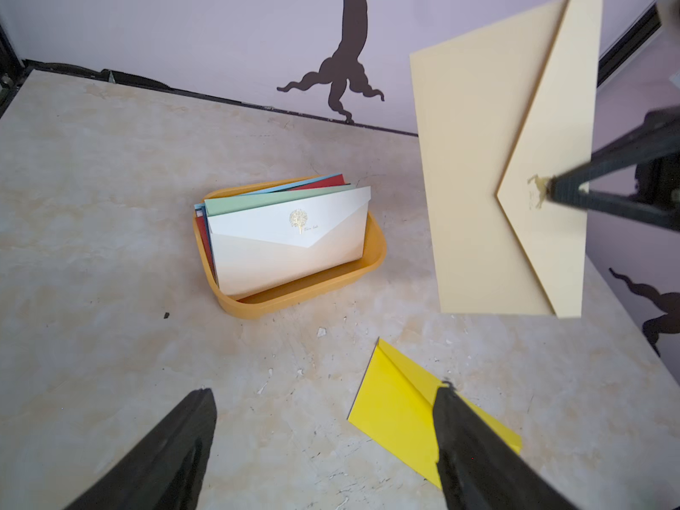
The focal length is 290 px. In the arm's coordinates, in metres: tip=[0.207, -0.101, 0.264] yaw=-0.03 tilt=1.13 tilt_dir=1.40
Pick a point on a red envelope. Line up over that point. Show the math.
Red envelope: at (326, 182)
Spot straight below the gripper: (248, 449)
Error right in the picture ≈ 0.064 m
Error up in the picture ≈ 0.305 m
Picture right, in the arm's axes = (cos(yaw), sin(yaw)) = (cos(-0.03), sin(-0.03)) = (1.000, -0.030)
Picture up, in the arm's axes = (-sin(yaw), cos(yaw)) = (0.030, 1.000)
Move = error right × picture right + error up × picture up = 0.064 × (1.000, -0.030) + 0.305 × (0.030, 1.000) = (0.073, 0.303) m
Target = tip + move = (0.207, -0.101) + (0.073, 0.303) = (0.280, 0.202) m
Distance to move = √(0.073² + 0.303²) = 0.312 m
Lined up before moving (within 0.02 m)? 0.312 ≥ 0.02, so no
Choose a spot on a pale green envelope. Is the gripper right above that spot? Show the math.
Pale green envelope: at (272, 200)
Spot straight below the gripper: (248, 449)
Error right in the picture ≈ -0.011 m, ignoring height (the point only appears right of the landing spot because of the viewpoint)
Error up in the picture ≈ 0.242 m
Picture right, in the arm's axes = (cos(yaw), sin(yaw)) = (cos(-0.03), sin(-0.03)) = (1.000, -0.030)
Picture up, in the arm's axes = (-sin(yaw), cos(yaw)) = (0.030, 1.000)
Move = error right × picture right + error up × picture up = -0.011 × (1.000, -0.030) + 0.242 × (0.030, 1.000) = (-0.004, 0.242) m
Target = tip + move = (0.207, -0.101) + (-0.004, 0.242) = (0.203, 0.141) m
Distance to move = √((-0.004)² + 0.242²) = 0.242 m
Lined up (within 0.02 m)? 0.242 ≥ 0.02, so no
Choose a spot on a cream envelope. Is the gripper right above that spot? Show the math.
Cream envelope: at (291, 256)
Spot straight below the gripper: (248, 449)
Error right in the picture ≈ 0.023 m
Error up in the picture ≈ 0.193 m
Picture right, in the arm's axes = (cos(yaw), sin(yaw)) = (cos(-0.03), sin(-0.03)) = (1.000, -0.030)
Picture up, in the arm's axes = (-sin(yaw), cos(yaw)) = (0.030, 1.000)
Move = error right × picture right + error up × picture up = 0.023 × (1.000, -0.030) + 0.193 × (0.030, 1.000) = (0.029, 0.192) m
Target = tip + move = (0.207, -0.101) + (0.029, 0.192) = (0.236, 0.091) m
Distance to move = √(0.029² + 0.192²) = 0.194 m
Lined up (within 0.02 m)? 0.194 ≥ 0.02, so no
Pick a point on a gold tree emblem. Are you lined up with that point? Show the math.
Gold tree emblem: at (298, 219)
Spot straight below the gripper: (248, 449)
Error right in the picture ≈ 0.023 m
Error up in the picture ≈ 0.217 m
Picture right, in the arm's axes = (cos(yaw), sin(yaw)) = (cos(-0.03), sin(-0.03)) = (1.000, -0.030)
Picture up, in the arm's axes = (-sin(yaw), cos(yaw)) = (0.030, 1.000)
Move = error right × picture right + error up × picture up = 0.023 × (1.000, -0.030) + 0.217 × (0.030, 1.000) = (0.030, 0.216) m
Target = tip + move = (0.207, -0.101) + (0.030, 0.216) = (0.237, 0.115) m
Distance to move = √(0.030² + 0.216²) = 0.218 m
Lined up (within 0.02 m)? 0.218 ≥ 0.02, so no
